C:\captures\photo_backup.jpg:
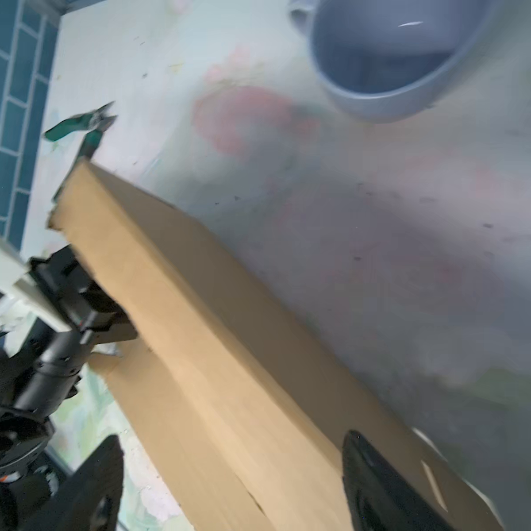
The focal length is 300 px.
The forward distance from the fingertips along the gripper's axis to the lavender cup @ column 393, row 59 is 260 millimeters.
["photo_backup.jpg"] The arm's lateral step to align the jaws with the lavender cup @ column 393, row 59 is 148 millimeters right.
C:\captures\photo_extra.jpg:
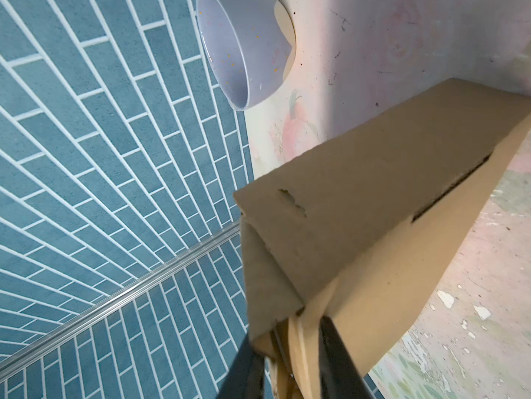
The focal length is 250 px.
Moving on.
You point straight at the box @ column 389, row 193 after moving 39 millimeters right and 42 millimeters up.
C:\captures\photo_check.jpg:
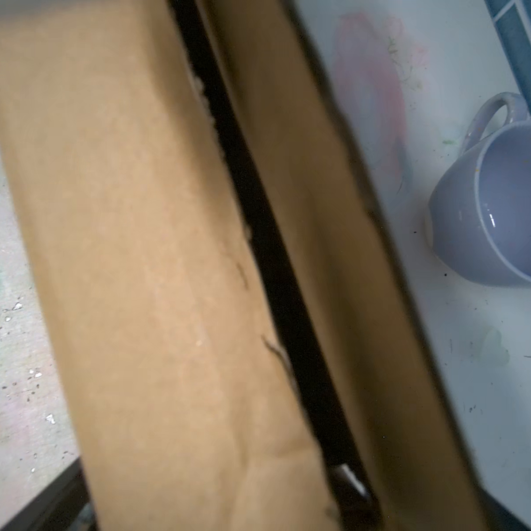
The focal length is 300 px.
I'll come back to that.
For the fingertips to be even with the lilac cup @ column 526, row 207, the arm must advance 204 millimeters.
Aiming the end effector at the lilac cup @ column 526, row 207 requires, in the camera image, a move up.
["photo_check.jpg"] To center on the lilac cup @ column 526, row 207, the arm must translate right.
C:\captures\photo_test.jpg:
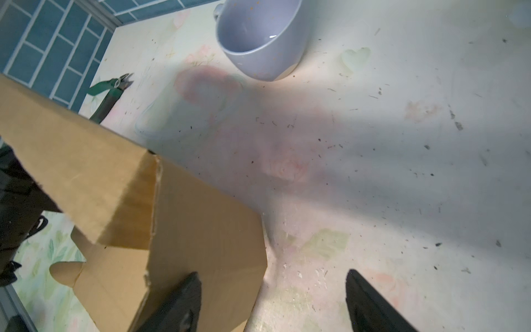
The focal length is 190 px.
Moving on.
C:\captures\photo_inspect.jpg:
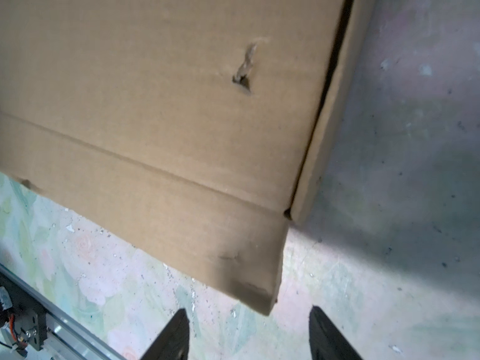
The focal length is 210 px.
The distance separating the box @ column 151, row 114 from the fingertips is 97 millimeters.
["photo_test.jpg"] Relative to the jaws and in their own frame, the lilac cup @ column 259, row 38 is 17 millimeters left, 132 millimeters up and 282 millimeters forward.
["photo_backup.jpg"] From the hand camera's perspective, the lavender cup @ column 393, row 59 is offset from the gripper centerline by 130 millimeters up.
